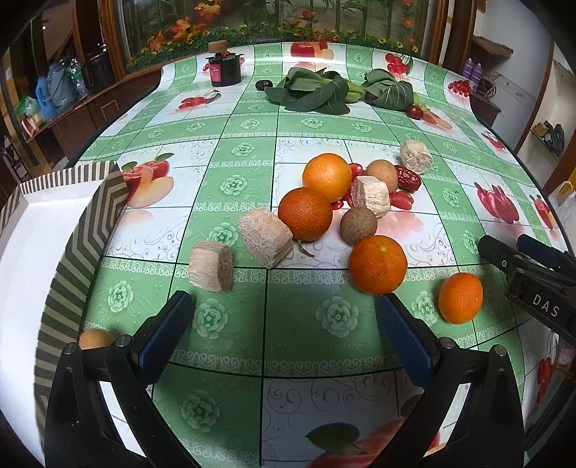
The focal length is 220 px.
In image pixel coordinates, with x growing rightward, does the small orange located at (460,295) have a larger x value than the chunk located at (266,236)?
Yes.
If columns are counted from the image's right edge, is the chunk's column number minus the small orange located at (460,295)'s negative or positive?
Positive.
